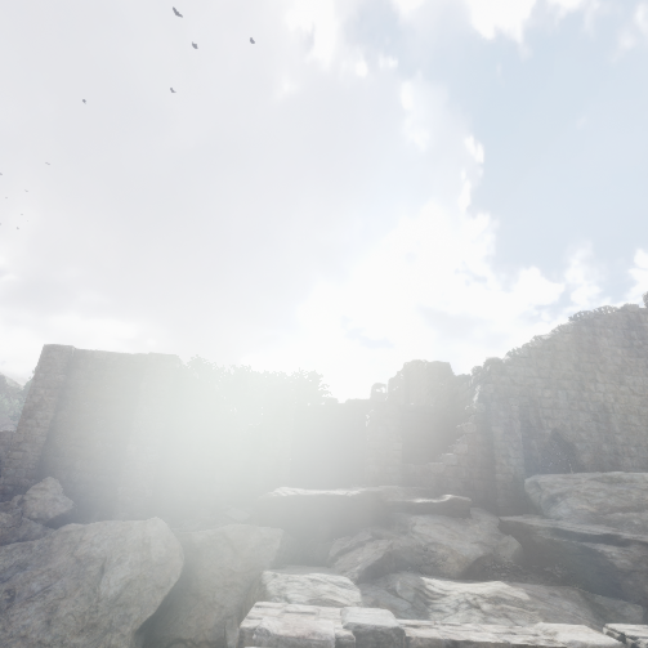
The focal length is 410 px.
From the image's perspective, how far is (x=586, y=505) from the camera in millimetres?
14127

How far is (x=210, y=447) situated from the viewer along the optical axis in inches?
666

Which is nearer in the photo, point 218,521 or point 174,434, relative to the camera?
point 218,521

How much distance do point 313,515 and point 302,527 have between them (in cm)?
53

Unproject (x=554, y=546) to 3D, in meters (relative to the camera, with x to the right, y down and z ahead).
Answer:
(6.94, 6.83, 12.30)

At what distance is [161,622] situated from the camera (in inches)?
390

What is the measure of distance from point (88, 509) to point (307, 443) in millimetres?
10731

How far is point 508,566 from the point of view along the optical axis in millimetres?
12165

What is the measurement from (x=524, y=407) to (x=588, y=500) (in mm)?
5141

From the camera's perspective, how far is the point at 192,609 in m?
10.2

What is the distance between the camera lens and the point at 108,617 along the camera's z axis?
9634 mm

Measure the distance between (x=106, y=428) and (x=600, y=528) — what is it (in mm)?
18202

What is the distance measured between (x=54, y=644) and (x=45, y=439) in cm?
903

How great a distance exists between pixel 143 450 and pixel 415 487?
1107cm

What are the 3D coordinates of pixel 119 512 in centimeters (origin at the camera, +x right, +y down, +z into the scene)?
(-798, 742, 1529)

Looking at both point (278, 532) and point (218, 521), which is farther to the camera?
point (218, 521)

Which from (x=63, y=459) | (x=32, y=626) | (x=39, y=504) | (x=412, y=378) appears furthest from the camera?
(x=412, y=378)

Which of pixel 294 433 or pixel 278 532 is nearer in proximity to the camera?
pixel 278 532

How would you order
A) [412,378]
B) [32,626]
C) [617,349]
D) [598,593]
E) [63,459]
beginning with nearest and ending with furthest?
[32,626] → [598,593] → [63,459] → [617,349] → [412,378]

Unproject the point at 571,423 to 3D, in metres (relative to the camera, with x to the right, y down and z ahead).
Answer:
(11.17, 4.65, 18.86)

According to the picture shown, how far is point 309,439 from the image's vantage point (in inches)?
876

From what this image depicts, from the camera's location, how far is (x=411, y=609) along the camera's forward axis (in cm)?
905

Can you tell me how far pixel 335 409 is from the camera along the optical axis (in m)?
23.1
